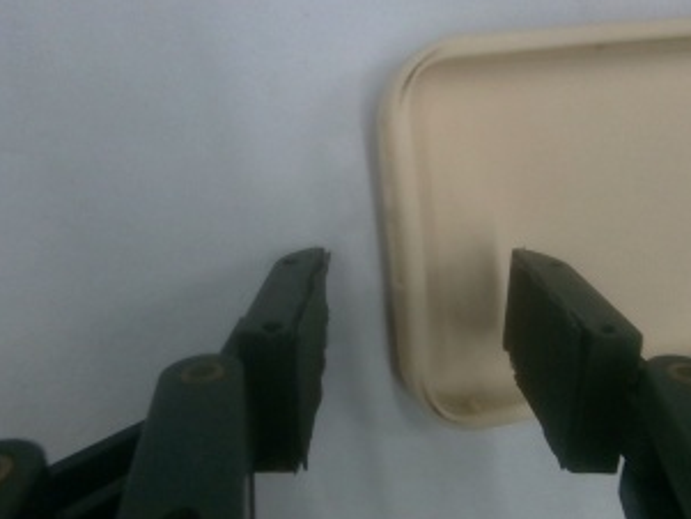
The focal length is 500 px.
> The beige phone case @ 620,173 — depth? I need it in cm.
11.1 cm
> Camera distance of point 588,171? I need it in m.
0.110 m
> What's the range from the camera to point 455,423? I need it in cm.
11.1 cm
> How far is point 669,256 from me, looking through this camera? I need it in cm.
11.5 cm
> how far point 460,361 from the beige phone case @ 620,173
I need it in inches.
2.3 in
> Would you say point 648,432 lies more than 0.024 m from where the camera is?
Yes
